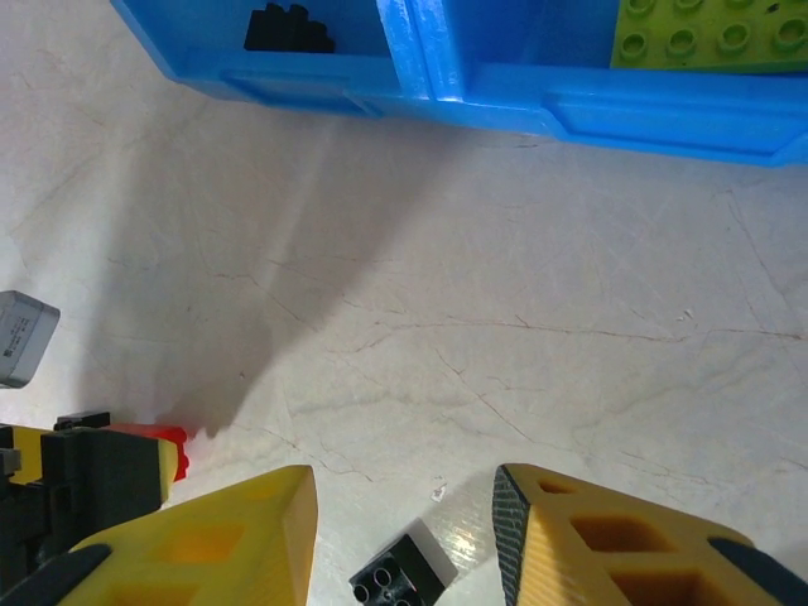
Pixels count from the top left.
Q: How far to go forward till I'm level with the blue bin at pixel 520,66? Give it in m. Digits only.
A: 0.116
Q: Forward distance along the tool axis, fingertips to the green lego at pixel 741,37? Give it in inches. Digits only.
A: 5.1
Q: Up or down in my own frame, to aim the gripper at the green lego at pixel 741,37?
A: up
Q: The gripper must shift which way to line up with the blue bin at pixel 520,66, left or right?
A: right
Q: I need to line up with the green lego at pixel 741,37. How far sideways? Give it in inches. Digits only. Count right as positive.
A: 4.7
